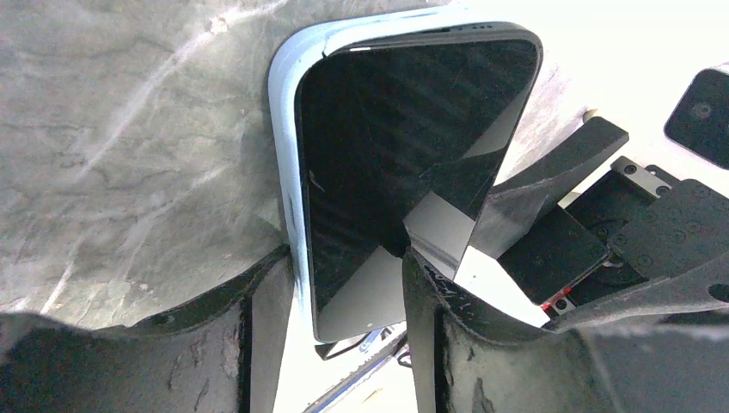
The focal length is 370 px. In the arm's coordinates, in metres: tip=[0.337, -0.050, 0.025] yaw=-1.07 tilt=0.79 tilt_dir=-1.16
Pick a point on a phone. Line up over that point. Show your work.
Phone: at (404, 129)
Where the gripper would land: (347, 251)
Error right in the image ≈ 0.027 m
Error up in the image ≈ 0.048 m
Image right, in the arm's axes = (cos(yaw), sin(yaw)) = (cos(-1.07), sin(-1.07)) = (0.480, -0.877)
Image up, in the arm's axes = (-sin(yaw), cos(yaw)) = (0.877, 0.480)
Move = error right × image right + error up × image up = 0.027 × (0.480, -0.877) + 0.048 × (0.877, 0.480) = (0.055, -0.001) m
Target = tip + move = (0.337, -0.050) + (0.055, -0.001) = (0.392, -0.051) m
Length of the move = √(0.055² + (-0.001)²) = 0.055 m
Lined up before moving (within 0.02 m)? 0.055 ≥ 0.02, so no
